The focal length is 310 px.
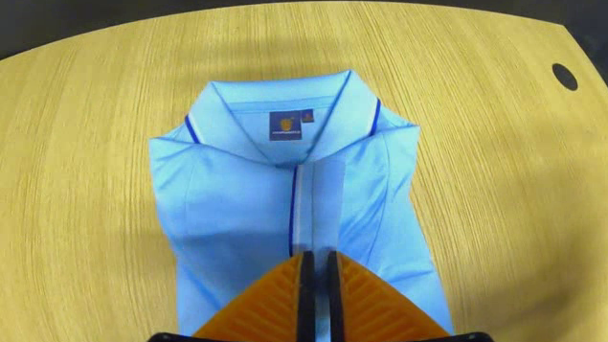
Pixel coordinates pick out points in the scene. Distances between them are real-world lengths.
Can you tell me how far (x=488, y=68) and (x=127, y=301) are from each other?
0.460 metres

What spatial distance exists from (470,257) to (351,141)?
15.4cm

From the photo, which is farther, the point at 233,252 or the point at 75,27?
the point at 75,27

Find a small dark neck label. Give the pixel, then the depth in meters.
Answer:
(284, 125), 0.260 meters

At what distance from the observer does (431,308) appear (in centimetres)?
20.4

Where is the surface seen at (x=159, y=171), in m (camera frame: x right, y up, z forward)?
(-0.120, -0.003, 0.235)

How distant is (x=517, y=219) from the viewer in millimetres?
234

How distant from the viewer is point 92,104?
0.270 meters

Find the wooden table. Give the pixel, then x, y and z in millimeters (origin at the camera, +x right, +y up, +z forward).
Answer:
(63, 211), at (-232, -51, 226)

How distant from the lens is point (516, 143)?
0.861 feet

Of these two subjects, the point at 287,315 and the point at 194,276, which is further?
the point at 194,276

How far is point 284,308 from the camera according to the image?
0.109m

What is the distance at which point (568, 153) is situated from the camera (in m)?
0.259

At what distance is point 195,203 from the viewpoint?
0.745 feet

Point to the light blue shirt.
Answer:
[283, 201]

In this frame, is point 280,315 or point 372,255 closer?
point 280,315

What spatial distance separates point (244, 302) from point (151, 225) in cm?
15.3

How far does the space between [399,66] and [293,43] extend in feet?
0.386

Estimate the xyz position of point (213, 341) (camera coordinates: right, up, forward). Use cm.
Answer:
(-2.8, -6.1, 7.9)

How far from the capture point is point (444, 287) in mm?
213
